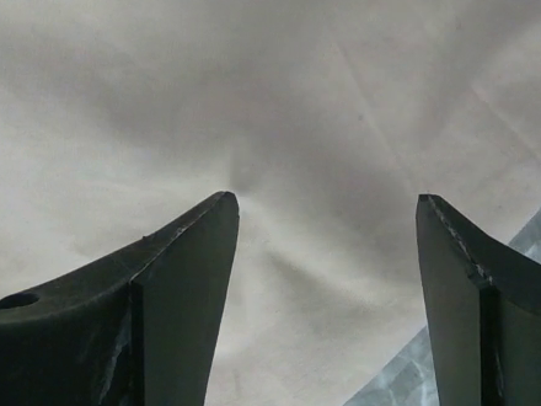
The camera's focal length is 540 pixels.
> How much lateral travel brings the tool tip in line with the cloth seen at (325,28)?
Left: 0.2 cm.
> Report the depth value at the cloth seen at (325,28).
Approx. 17.3 cm.
